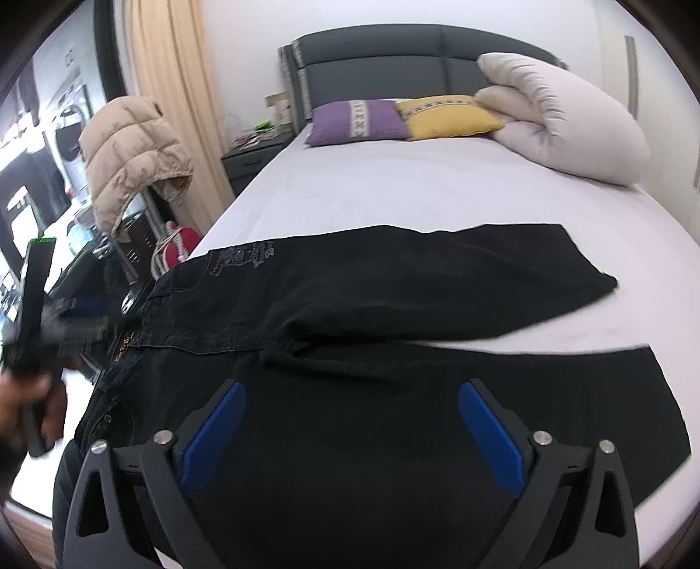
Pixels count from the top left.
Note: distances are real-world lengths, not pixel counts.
Estimate the distance that separates the spot at (394, 360) and the spot at (435, 80). A rough figure will do. Tell me briefly.
I get 217cm.
Which of the spot at (399, 235) and the spot at (468, 170) is at the front, depth-wise? Tell me briefly.
Should be the spot at (399, 235).
Length of the straight line joining the spot at (522, 108) and the spot at (468, 170)? A rough figure will do. Tell me briefly.
Roughly 61cm in a straight line.
Is it the case that the spot at (522, 108) lies farther from the camera than the spot at (435, 80)? Answer yes or no.
No.
The spot at (405, 71) is how far from the camera? A rough figure will do. Tell me briefly.
About 141cm from the camera.
What's the range from the camera to the spot at (292, 310)? A rough figure will do. Tell me briefly.
28cm or so.
So is the spot at (394, 360) further from the camera than 10cm, would you say? Answer yes or no.
Yes.
need distance the spot at (399, 235) to the spot at (292, 310)
A rough figure will do. Tell me briefly.
About 20cm.
